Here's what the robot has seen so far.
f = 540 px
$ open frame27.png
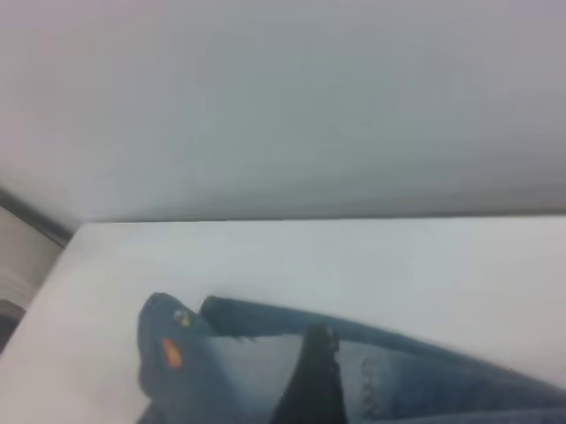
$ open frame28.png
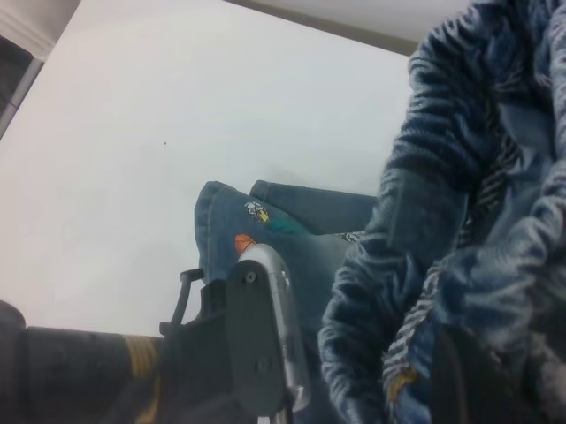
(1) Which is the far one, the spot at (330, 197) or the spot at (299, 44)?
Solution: spot at (299, 44)
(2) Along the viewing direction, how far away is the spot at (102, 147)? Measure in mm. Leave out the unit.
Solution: 659
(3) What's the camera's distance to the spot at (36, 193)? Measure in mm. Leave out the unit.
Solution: 718
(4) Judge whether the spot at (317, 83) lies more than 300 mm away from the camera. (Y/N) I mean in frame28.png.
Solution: Y.
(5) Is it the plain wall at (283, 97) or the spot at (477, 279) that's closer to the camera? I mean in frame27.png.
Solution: spot at (477, 279)
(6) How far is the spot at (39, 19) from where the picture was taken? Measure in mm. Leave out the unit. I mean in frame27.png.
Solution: 467
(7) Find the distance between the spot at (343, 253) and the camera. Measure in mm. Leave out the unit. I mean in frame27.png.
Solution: 426
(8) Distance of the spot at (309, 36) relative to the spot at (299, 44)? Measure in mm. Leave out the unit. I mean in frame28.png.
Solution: 12
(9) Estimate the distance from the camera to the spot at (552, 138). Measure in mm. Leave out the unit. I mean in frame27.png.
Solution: 363
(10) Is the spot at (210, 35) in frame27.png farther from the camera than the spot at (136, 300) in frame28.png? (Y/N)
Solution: N.
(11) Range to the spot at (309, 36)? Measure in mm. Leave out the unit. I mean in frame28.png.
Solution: 513
